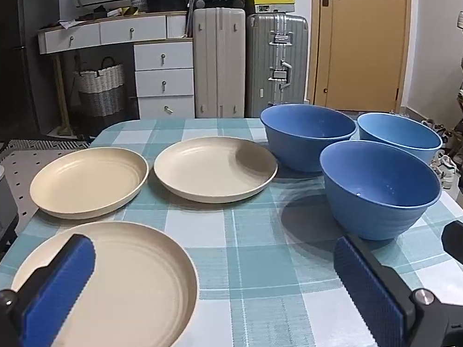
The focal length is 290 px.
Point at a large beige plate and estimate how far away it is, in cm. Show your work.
Pixel: (202, 170)
Opposite edges: (153, 170), (277, 170)
Size in the image = 277 - 153 = 124 px
Physical size ~ 19.3 cm
Depth = focal length * physical size / size in the image = 290 * 19.3 / 124 = 45.1 cm
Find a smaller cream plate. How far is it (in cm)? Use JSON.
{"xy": [89, 182], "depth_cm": 43.4}
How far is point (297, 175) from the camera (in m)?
0.460
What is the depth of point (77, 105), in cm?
179.7
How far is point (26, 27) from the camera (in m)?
1.374
